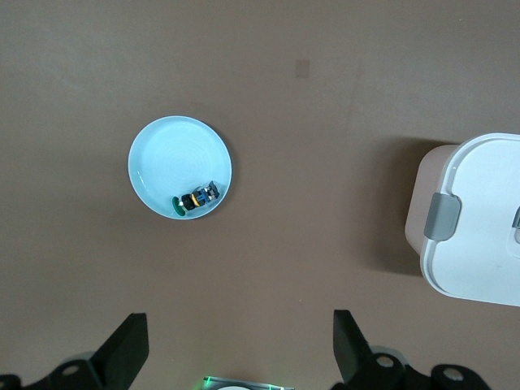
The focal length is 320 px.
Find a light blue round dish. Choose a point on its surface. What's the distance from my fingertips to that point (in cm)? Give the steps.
Where the fingertips would meet: pixel (242, 317), depth ~ 16.4 cm
Light blue round dish: pixel (158, 162), depth ~ 57.2 cm
Forward = object depth - fingertip depth = 57.2 - 16.4 = 40.8 cm
Right of the fingertips ~ -17.9 cm
Down from the fingertips ~ -12.8 cm
Total distance = sqrt(forward**2 + right**2 + down**2) = sqrt(40.8**2 + (-17.9)**2 + (-12.8)**2) = 46.4 cm
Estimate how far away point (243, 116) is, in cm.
54.9
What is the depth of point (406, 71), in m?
0.523
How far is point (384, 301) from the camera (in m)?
0.623
